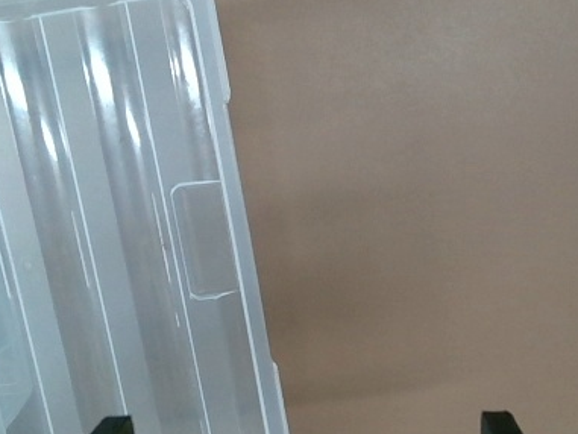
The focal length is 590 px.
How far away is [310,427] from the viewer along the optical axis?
0.639 meters

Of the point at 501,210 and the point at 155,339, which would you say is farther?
the point at 155,339

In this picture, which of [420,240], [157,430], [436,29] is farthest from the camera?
[157,430]

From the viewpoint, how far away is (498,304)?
0.593m

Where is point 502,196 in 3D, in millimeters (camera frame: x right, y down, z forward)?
(216, -21, 575)

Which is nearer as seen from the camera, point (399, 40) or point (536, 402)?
point (399, 40)

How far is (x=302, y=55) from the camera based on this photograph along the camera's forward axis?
57.5cm

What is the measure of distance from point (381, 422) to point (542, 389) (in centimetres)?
17.6

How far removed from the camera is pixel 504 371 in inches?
23.79

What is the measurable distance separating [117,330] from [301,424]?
218mm

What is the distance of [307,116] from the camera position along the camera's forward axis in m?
0.584

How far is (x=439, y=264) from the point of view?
0.593 metres

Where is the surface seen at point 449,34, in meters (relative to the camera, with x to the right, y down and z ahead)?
(0.156, -0.178, 0.555)

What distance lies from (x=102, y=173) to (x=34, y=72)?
114 mm

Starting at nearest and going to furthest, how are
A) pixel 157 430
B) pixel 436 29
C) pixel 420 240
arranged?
pixel 436 29
pixel 420 240
pixel 157 430

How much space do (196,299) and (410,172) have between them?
0.818 feet

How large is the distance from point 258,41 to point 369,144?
0.148 meters

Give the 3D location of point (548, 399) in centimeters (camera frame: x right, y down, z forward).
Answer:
(27.8, 19.6, 60.4)

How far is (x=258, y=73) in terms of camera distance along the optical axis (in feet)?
1.913

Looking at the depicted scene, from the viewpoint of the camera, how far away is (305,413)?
0.637 metres

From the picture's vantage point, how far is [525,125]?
56.0cm

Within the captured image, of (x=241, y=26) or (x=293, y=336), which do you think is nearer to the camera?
(x=241, y=26)

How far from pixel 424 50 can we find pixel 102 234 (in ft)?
1.209
